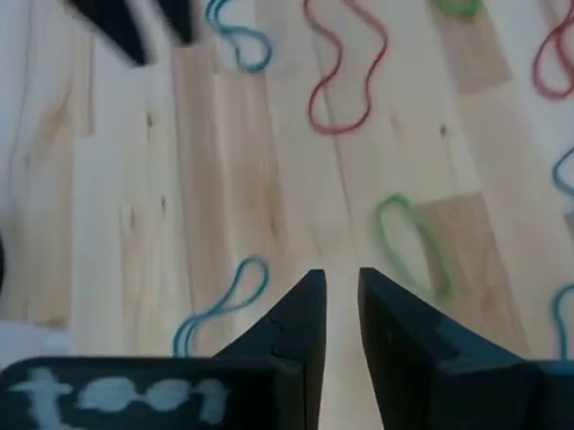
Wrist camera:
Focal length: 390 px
### what depth is pixel (482, 258) at
Use a full sentence.
The range from the camera to pixel (482, 258) is 23.8 centimeters.

### Which one's nearer, pixel (242, 320) or pixel (73, 147)? Use a full sentence.
Of pixel (242, 320) and pixel (73, 147), the one in front from the camera's view is pixel (242, 320).

### Can you tell if pixel (132, 217) is closer to the camera than pixel (450, 180)?
no

